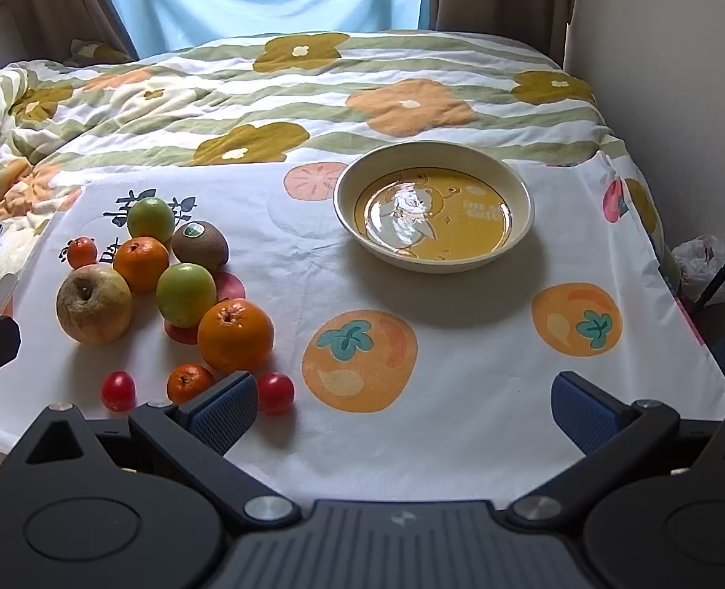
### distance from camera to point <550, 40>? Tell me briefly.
Around 52.8 inches.

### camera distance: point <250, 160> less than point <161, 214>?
nope

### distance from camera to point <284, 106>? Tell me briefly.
Maybe 38.8 inches.

